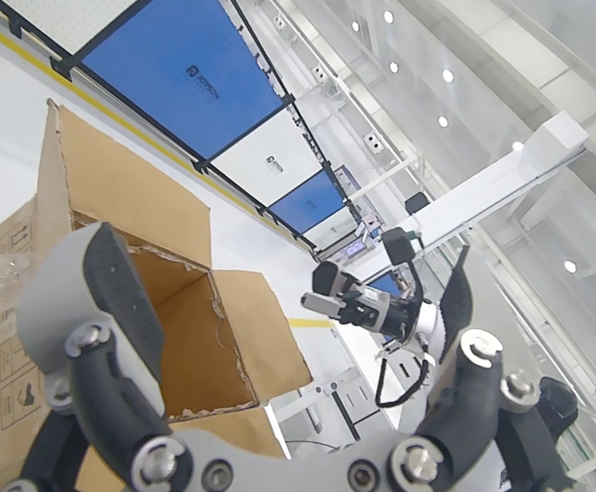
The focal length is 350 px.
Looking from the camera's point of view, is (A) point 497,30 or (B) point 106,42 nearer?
(B) point 106,42

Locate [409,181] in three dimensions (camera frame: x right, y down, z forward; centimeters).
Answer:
(285.0, -166.4, 889.5)

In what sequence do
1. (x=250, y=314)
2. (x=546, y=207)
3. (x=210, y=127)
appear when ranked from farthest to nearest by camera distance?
(x=546, y=207)
(x=210, y=127)
(x=250, y=314)

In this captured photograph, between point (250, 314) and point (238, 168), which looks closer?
point (250, 314)

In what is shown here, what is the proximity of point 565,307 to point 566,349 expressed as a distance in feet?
3.26

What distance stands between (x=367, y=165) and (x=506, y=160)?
119.62 inches

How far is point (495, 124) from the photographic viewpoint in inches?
320.02

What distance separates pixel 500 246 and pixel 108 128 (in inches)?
363.98

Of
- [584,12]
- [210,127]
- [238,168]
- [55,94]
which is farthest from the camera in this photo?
[584,12]

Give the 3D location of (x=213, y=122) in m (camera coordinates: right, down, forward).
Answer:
(-0.757, -1.112, 3.046)

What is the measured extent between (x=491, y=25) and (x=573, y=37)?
1692 millimetres

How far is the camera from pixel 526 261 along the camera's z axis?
8659 mm

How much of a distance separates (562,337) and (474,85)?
6378 mm

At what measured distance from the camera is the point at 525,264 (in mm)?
8660

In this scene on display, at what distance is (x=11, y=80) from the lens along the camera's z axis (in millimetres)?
1568

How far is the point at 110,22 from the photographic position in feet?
6.54

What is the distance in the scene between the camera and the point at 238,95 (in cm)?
292.9

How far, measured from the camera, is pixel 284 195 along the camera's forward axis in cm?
463.2

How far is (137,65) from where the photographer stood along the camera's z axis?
2301 mm

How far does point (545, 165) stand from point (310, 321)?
248.16 inches

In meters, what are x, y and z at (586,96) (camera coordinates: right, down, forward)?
(5.813, -3.006, 6.674)

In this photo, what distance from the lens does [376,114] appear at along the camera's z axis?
9179 millimetres

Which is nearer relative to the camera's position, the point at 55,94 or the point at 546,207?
the point at 55,94
